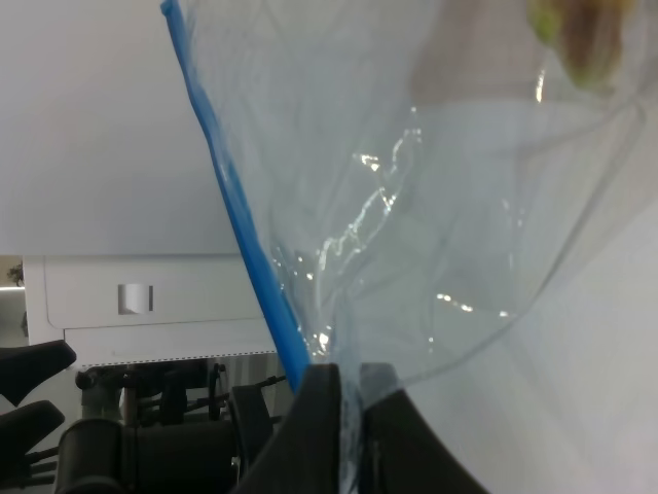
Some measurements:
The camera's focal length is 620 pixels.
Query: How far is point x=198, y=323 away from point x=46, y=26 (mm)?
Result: 391
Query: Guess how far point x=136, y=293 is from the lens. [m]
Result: 0.748
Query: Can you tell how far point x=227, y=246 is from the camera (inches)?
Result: 27.6
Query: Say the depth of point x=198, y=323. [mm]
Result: 792
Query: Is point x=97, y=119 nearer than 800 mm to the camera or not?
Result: yep
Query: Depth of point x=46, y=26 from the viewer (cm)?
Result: 53.7
